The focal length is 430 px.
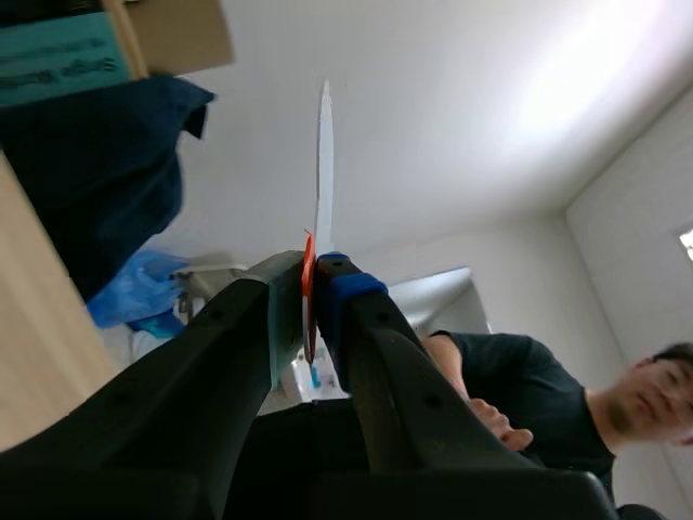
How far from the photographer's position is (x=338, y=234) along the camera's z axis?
2148 mm

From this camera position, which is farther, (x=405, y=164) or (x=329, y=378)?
(x=329, y=378)

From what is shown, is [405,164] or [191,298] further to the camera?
[191,298]

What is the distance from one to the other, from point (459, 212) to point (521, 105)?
0.80 meters

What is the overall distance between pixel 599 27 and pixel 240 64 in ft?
3.34

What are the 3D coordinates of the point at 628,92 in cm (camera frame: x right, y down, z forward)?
(100.8, -60.5, 153.0)

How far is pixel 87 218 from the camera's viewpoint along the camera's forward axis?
487mm

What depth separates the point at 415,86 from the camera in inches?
50.44

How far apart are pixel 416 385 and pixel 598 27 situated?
4.906ft

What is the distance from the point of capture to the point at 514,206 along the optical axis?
2280mm

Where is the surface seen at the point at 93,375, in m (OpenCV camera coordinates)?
(-0.261, 0.118, 0.421)

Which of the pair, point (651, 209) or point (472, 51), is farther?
point (651, 209)

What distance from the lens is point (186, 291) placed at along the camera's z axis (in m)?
2.04

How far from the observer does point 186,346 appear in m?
0.07

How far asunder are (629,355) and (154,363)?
2700 millimetres

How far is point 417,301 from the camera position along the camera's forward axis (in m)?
2.71

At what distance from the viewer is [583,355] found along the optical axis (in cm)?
233.8

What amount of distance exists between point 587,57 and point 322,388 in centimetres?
199.9

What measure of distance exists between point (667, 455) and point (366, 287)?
274.4 centimetres

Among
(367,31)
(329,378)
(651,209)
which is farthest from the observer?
(329,378)

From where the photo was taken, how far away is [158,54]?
459mm

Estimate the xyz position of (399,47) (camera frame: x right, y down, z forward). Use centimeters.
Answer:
(12.3, -56.6, 113.1)

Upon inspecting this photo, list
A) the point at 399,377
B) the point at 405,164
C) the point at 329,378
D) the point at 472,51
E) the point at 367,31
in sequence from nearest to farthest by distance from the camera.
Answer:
the point at 399,377 → the point at 367,31 → the point at 472,51 → the point at 405,164 → the point at 329,378
